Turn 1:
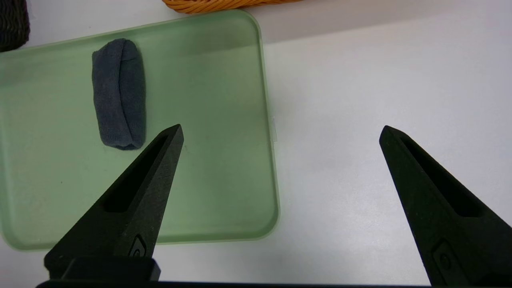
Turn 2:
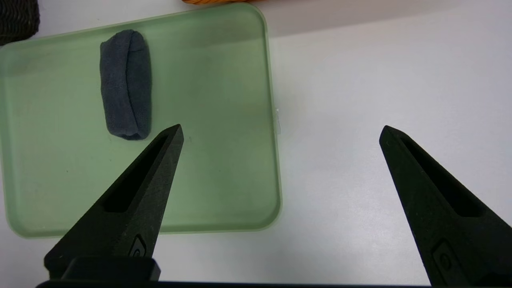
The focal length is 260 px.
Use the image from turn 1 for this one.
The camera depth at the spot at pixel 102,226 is 2.6 inches.
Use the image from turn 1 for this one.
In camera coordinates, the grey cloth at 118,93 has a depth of 11.2 inches.
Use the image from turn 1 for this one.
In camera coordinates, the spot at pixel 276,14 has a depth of 12.1 inches.
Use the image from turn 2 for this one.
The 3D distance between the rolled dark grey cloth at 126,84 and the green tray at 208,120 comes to 3.9 inches.
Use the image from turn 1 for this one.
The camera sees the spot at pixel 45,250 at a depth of 13.7 inches.
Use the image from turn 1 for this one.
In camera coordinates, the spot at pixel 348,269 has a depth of 11.7 inches.
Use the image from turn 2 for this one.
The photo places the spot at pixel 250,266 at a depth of 12.4 inches.
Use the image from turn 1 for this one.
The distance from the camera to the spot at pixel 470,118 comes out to 10.9 inches.
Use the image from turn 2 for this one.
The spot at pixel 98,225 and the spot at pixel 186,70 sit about 11.4 inches from each other.
